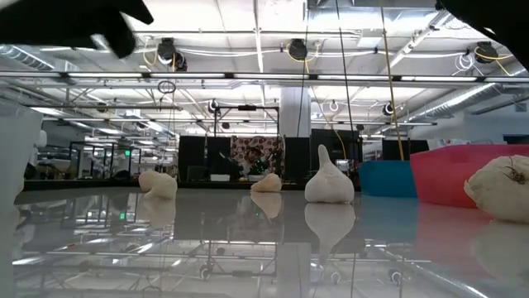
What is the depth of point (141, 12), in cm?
35.4
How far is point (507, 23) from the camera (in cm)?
31.3
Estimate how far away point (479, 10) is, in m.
0.31
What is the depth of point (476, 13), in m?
0.32
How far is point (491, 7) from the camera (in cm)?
30.2
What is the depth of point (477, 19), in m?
0.32
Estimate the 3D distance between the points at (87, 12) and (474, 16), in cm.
40.5
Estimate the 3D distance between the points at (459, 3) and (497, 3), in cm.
3.5
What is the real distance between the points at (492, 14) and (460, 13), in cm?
3.0
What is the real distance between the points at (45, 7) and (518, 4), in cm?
44.8
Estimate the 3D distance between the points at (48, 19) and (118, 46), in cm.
4.9
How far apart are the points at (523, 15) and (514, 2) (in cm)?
2.1
